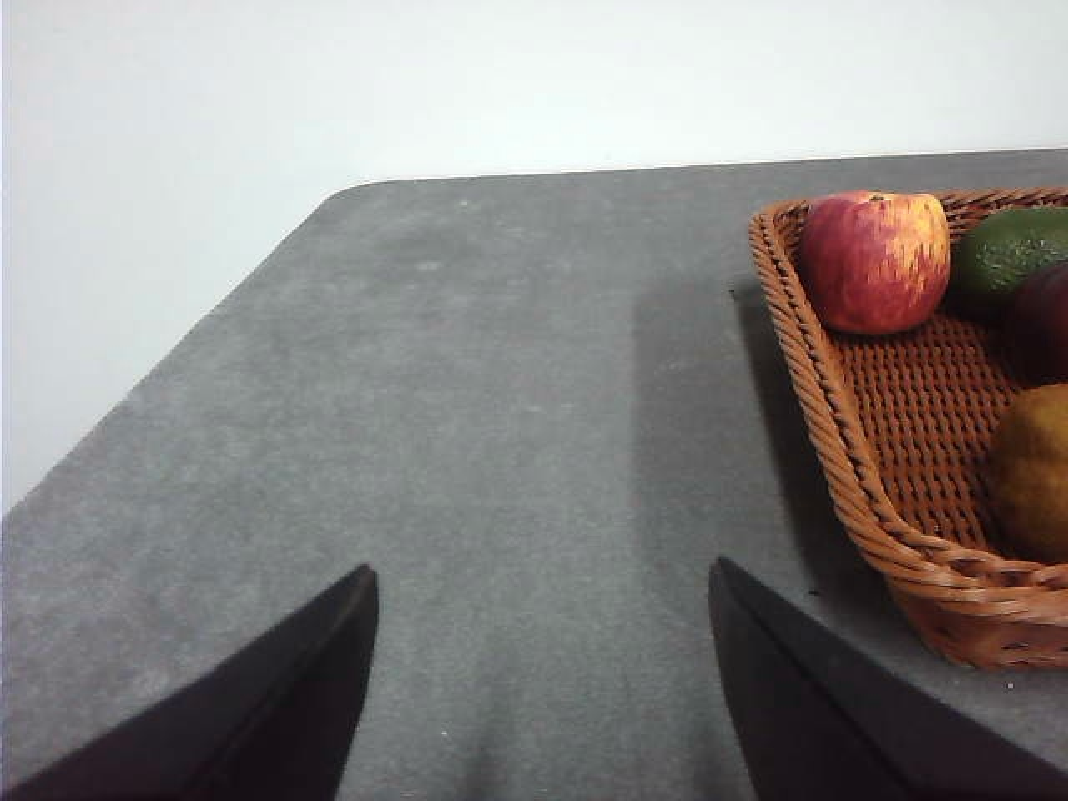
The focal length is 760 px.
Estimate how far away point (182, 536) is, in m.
0.316
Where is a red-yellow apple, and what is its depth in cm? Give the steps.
Position in the image: (875, 261)
Edge pixels: (874, 192), (874, 334)
Size in pixels = 334 − 192 = 142 px
Physical size ≈ 6.8 cm
Depth = focal length × physical size / size in pixels = 760 × 6.8 / 142 = 36.4 cm
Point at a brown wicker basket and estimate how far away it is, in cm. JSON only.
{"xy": [853, 483], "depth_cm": 22.2}
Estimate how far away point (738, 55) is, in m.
0.652
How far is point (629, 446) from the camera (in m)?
0.346
